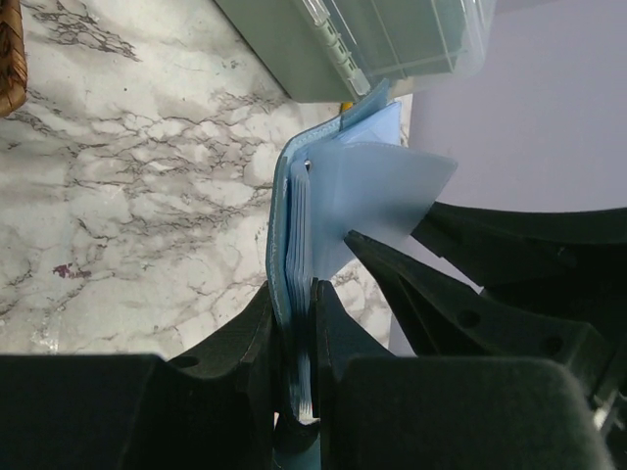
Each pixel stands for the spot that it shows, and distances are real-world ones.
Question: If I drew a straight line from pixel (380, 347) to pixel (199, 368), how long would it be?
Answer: 1.4 inches.

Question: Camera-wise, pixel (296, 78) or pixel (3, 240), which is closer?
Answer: Pixel (3, 240).

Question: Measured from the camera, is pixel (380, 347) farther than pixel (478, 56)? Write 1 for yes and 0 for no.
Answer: 0

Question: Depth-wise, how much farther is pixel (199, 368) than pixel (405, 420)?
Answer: 1.5 inches.

